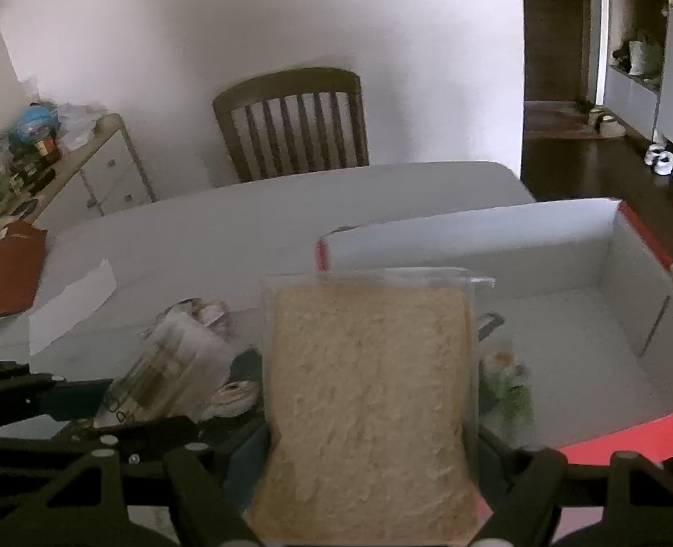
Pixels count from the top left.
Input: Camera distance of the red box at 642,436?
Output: 0.183m
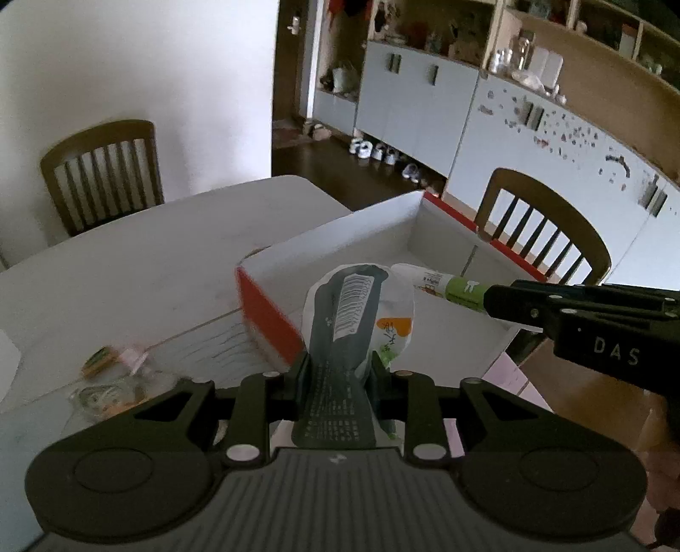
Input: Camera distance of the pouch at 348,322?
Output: 0.137m
